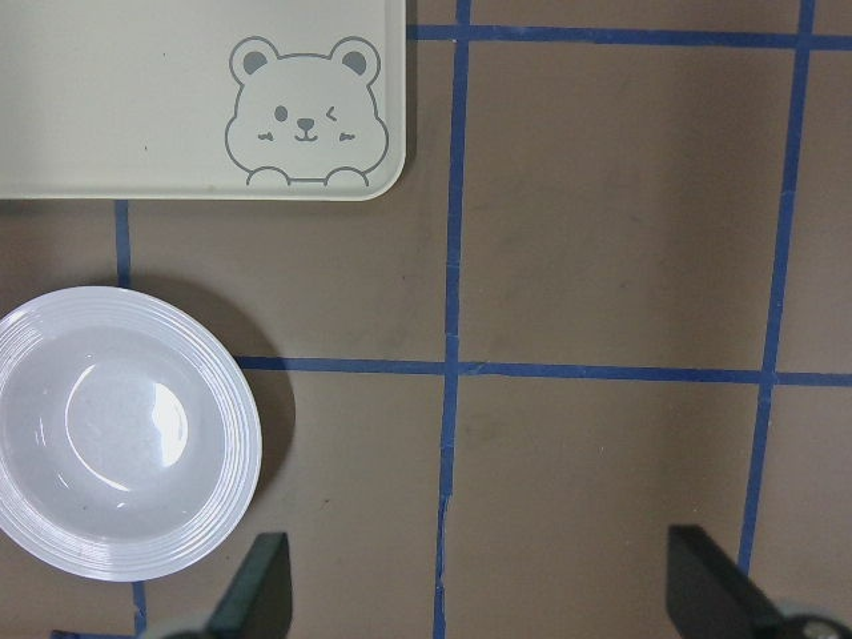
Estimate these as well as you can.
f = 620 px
Question: Which way must you shift to be aligned with the plate seen at (131, 425): left or right?
Answer: left

Question: How deep is the plate seen at (131, 425) relative to the fingertips, in the gripper's pointing direction?
Answer: 12.3 inches

